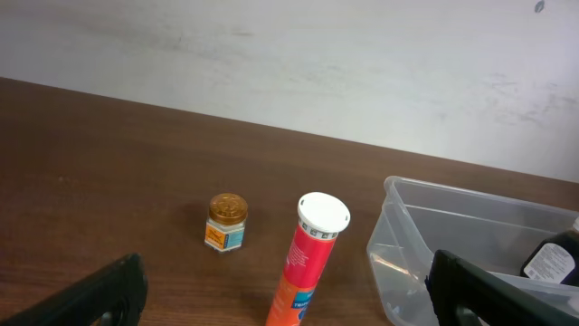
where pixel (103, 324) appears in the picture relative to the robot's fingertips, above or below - below
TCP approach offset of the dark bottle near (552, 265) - 185mm
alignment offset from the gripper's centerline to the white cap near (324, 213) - right 22mm; down 35mm
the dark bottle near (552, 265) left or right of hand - right
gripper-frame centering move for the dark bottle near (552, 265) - right 309mm; down 186mm
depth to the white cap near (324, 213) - 180mm
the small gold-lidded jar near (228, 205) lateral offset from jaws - left 63mm
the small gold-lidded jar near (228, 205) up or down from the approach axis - down
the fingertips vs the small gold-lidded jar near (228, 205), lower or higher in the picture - lower
